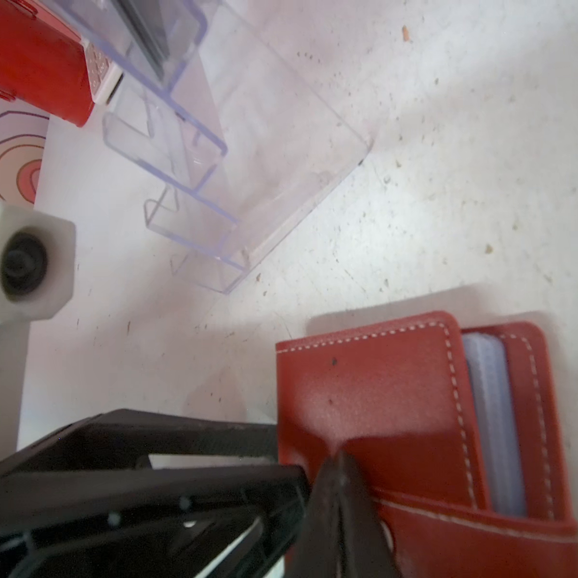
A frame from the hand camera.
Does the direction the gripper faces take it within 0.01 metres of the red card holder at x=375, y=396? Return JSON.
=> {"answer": false}
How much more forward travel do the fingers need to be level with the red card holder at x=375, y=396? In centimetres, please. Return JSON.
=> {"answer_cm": 0.6}
